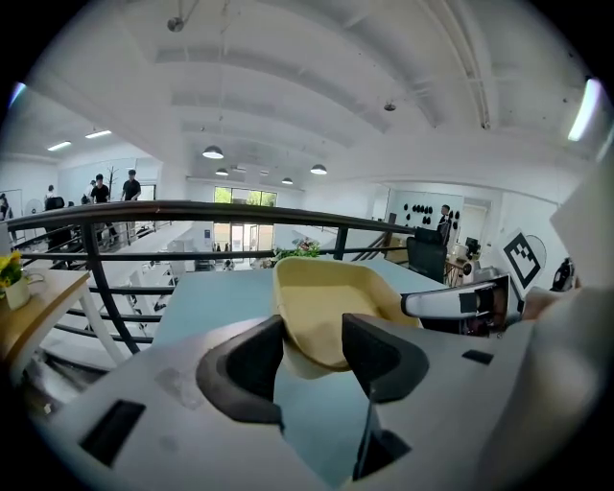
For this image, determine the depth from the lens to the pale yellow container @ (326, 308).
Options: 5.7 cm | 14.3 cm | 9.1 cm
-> 14.3 cm
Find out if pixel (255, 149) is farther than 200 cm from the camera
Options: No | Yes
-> Yes
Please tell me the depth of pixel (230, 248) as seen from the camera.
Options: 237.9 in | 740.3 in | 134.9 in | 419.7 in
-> 237.9 in
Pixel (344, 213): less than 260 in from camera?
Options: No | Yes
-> Yes
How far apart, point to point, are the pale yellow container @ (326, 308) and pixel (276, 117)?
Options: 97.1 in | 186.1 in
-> 186.1 in
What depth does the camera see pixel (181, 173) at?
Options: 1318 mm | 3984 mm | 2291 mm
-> 3984 mm
